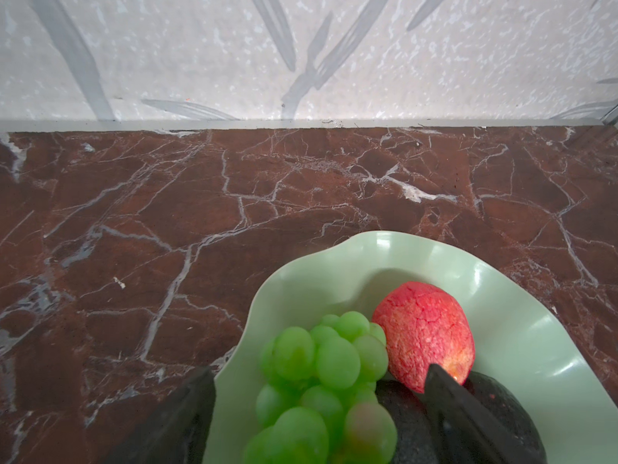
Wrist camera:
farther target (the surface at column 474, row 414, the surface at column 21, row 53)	The surface at column 21, row 53.
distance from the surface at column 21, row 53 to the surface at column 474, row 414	40 cm.
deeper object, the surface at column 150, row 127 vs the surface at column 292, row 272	The surface at column 150, row 127.
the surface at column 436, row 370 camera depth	9 cm.
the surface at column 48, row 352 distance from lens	18 cm.
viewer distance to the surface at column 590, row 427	14 cm.
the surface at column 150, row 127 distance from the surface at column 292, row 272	25 cm.
